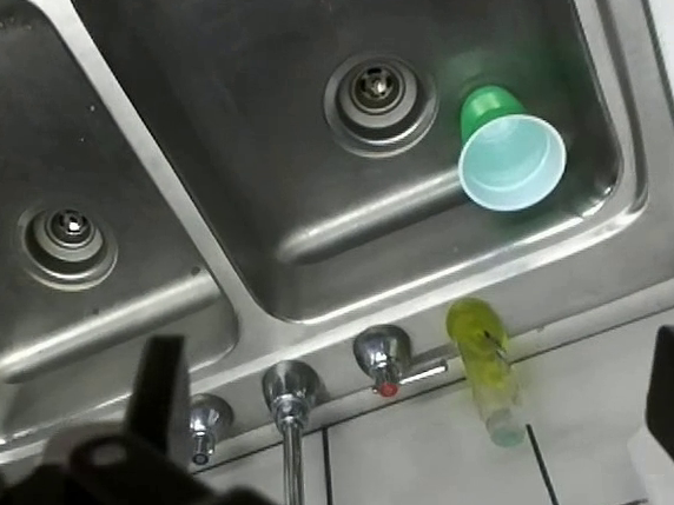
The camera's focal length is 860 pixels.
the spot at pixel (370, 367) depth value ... 86.2 centimeters
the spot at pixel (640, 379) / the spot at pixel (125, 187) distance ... 53.4 centimeters
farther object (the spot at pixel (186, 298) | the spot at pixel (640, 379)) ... the spot at pixel (186, 298)
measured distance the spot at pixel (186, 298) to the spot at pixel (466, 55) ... 38.4 centimeters
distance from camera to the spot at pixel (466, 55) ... 84.0 centimeters
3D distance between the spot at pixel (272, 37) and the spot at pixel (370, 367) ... 33.4 centimeters
